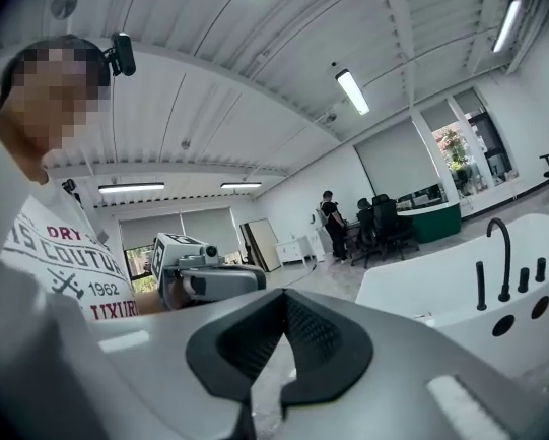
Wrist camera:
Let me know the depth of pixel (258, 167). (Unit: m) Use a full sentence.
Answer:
The camera sees pixel (258, 167) at a depth of 3.52 metres.
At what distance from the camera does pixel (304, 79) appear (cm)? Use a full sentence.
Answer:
The camera sees pixel (304, 79) at a depth of 156 centimetres.
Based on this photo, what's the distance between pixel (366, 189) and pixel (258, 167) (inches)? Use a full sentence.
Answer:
From pixel (366, 189) to pixel (258, 167) it is 106 inches.
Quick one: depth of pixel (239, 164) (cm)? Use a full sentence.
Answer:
From where the picture was taken, pixel (239, 164) is about 342 centimetres away.
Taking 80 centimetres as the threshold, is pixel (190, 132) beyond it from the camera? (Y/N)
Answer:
Y.
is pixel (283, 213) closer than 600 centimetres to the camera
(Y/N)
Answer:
Y.
